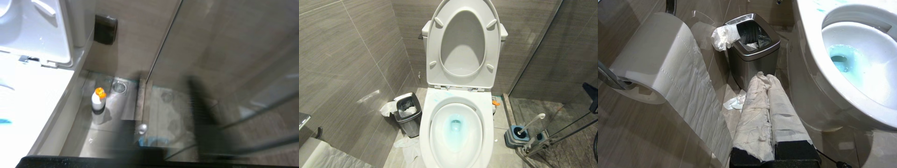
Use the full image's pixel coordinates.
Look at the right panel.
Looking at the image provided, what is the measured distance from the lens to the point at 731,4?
32.15 inches

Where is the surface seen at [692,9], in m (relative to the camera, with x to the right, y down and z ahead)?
(-0.147, -0.199, 0.449)

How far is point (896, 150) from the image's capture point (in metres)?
0.701

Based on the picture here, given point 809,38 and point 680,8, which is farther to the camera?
point 809,38

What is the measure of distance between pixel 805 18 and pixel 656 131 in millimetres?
533

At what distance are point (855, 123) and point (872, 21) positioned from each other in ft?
1.313

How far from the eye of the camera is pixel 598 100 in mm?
235

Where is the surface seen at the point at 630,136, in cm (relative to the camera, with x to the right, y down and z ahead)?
(-21.0, 9.3, 29.5)

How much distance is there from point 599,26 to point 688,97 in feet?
0.494

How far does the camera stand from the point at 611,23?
23.9 centimetres

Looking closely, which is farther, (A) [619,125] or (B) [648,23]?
(A) [619,125]

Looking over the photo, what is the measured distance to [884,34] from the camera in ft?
1.904

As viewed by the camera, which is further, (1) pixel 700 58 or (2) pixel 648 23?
(1) pixel 700 58

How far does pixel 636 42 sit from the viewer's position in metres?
0.210

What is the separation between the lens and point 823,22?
541mm

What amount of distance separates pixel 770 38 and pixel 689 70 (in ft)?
1.635

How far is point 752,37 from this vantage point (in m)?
0.802

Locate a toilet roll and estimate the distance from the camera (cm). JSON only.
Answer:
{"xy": [661, 56], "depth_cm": 21.0}
